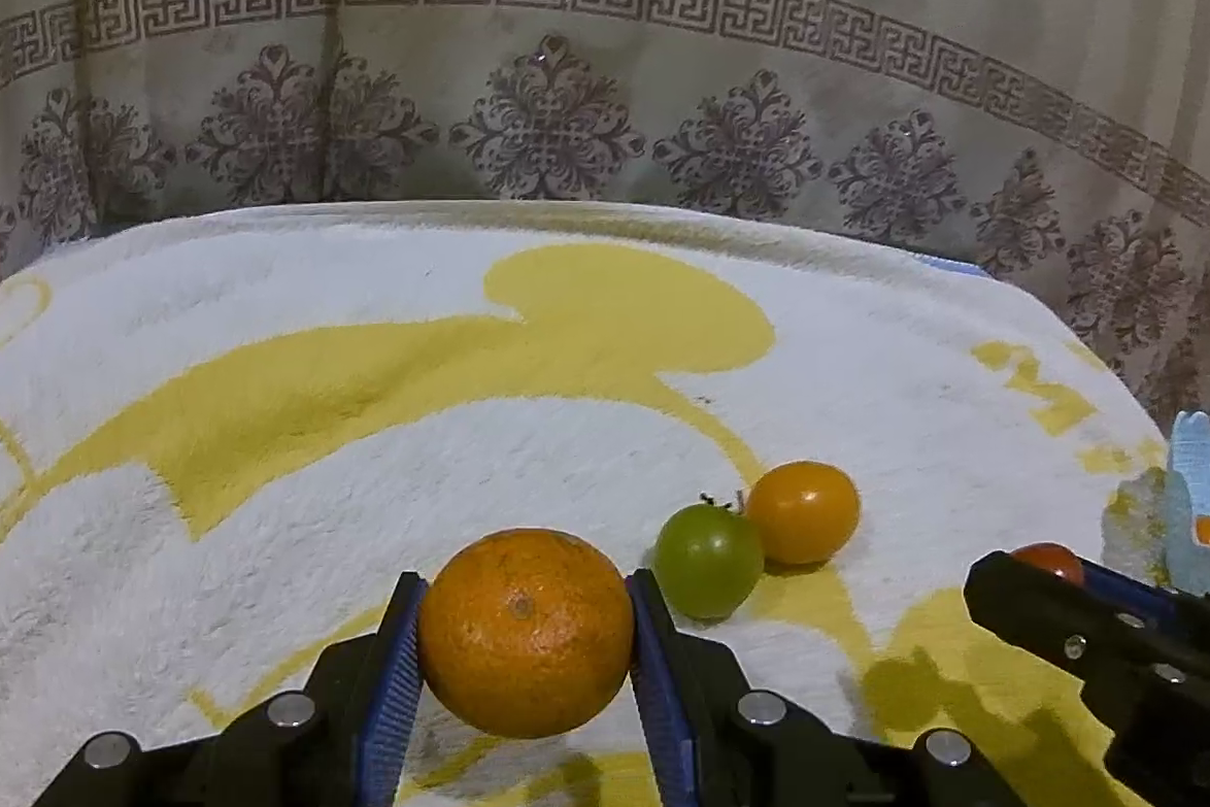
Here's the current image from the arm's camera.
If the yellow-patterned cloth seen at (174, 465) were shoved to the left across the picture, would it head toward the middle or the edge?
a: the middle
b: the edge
b
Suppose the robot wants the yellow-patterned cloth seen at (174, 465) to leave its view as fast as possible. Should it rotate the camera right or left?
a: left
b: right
b
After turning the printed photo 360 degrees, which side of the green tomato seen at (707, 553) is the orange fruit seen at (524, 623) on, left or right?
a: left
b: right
a
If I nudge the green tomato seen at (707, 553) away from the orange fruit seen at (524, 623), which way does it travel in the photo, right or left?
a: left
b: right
b
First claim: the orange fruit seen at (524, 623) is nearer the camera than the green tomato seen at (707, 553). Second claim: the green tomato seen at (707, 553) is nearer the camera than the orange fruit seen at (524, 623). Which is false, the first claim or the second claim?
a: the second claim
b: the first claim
a
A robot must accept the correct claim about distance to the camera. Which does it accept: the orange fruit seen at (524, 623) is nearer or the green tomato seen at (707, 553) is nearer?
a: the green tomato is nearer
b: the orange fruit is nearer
b
